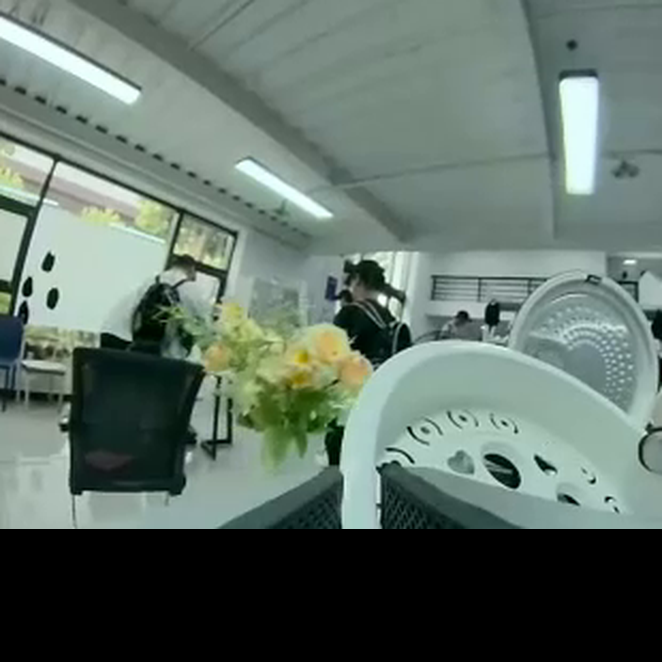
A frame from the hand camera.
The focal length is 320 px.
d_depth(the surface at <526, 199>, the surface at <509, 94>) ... 3 feet
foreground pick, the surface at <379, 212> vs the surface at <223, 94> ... The surface at <223, 94>
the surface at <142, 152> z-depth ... 11 feet
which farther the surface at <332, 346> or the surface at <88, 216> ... The surface at <88, 216>
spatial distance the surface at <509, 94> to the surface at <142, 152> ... 12 feet
